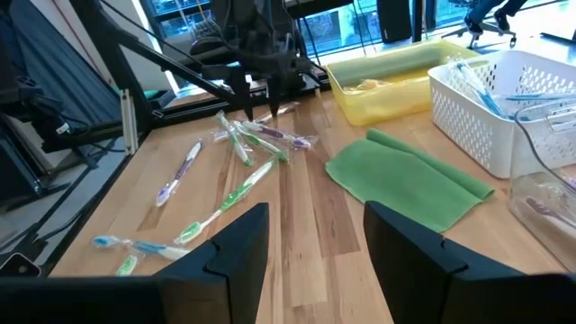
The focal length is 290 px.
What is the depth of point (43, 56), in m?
2.304
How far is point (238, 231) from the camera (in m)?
0.078
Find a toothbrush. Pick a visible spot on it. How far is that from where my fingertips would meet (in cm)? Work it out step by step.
Where the fingertips would meet: at (322, 211), depth ≈ 10.9 cm
Toothbrush: at (194, 229), depth ≈ 38.4 cm
Forward = object depth - fingertip depth = 38.4 - 10.9 = 27.5 cm
Right of the fingertips ≈ -14.1 cm
Down from the fingertips ≈ 7.1 cm
Distance = √(forward² + right² + down²) = √(27.5² + (-14.1)² + 7.1²) = 31.7 cm
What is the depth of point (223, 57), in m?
0.977
